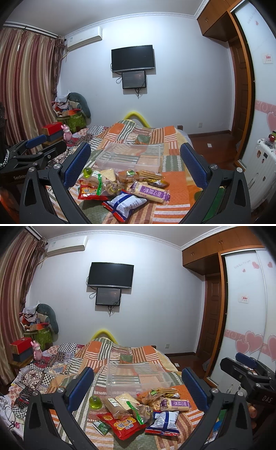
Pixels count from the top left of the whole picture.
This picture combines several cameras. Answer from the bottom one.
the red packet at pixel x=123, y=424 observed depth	20 centimeters
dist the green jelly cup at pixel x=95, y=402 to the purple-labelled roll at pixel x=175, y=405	27 centimeters
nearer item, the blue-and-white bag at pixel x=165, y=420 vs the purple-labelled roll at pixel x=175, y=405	The blue-and-white bag
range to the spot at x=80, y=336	165 centimeters
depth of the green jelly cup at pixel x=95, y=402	29 centimeters
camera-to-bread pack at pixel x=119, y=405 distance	26 centimeters
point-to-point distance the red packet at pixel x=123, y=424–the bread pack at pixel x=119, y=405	7 centimeters
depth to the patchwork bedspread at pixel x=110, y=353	85 centimeters
